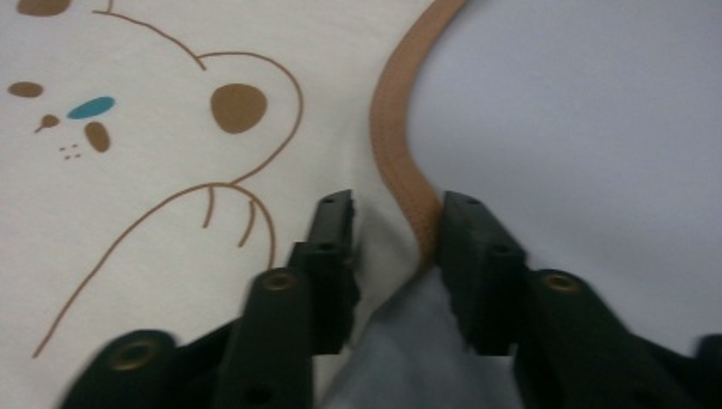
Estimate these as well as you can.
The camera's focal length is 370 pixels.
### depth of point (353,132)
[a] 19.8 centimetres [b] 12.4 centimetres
b

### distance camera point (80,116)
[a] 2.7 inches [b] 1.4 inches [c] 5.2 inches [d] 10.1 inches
c

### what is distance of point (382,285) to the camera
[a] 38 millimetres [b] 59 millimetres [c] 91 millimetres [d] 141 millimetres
c

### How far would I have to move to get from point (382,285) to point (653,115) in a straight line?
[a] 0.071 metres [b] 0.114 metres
b

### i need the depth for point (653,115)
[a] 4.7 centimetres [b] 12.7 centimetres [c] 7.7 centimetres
b

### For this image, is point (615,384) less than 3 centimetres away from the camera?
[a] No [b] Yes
a

